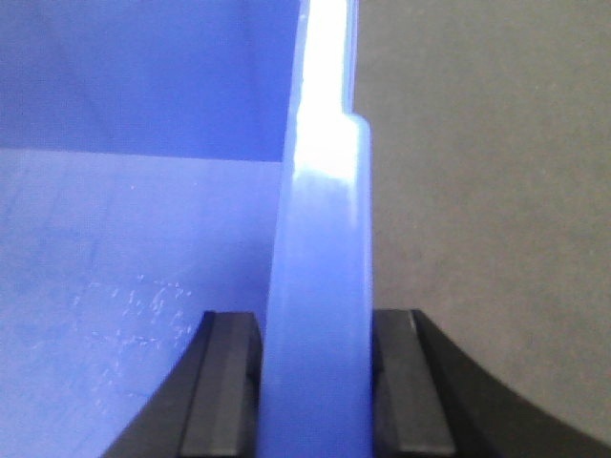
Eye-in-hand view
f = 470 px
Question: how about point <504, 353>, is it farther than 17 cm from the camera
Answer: yes

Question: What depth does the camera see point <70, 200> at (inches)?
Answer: 12.2

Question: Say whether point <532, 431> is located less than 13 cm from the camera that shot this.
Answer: yes

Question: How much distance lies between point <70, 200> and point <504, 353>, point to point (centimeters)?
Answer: 36.9

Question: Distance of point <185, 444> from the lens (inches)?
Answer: 2.9

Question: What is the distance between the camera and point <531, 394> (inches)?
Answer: 15.7

